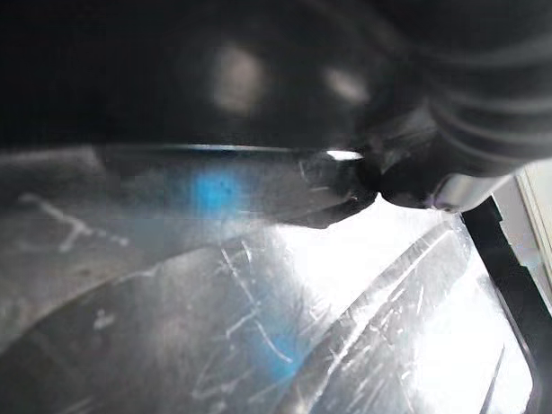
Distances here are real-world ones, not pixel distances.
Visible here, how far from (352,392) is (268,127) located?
0.083m

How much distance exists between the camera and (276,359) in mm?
71

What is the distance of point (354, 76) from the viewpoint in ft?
0.211

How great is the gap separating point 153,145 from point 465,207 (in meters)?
0.093

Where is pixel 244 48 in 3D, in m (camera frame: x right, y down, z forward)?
(-0.006, -0.030, 0.053)

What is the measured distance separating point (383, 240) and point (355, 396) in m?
0.057

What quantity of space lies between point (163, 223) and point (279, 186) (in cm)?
3.9

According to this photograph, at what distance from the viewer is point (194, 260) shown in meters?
0.066

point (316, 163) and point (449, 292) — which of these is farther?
point (449, 292)

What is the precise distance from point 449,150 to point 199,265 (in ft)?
0.233

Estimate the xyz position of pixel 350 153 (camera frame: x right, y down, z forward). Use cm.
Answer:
(2.8, -2.1, 10.3)

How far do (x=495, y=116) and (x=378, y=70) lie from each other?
2.6 centimetres

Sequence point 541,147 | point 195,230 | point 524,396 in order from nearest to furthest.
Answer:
point 541,147, point 195,230, point 524,396

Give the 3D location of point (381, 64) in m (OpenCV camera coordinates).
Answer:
(0.023, -0.032, 0.060)

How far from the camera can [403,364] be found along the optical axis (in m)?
0.096

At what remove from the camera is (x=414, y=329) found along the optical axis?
0.105 m

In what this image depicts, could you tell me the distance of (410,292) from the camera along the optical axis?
0.112 metres

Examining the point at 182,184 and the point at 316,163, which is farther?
the point at 316,163

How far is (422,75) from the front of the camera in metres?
0.057

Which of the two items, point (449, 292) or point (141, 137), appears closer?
point (141, 137)

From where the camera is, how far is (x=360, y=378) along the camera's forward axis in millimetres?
84

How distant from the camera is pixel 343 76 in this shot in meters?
0.064

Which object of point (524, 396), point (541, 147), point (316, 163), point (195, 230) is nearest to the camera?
point (541, 147)
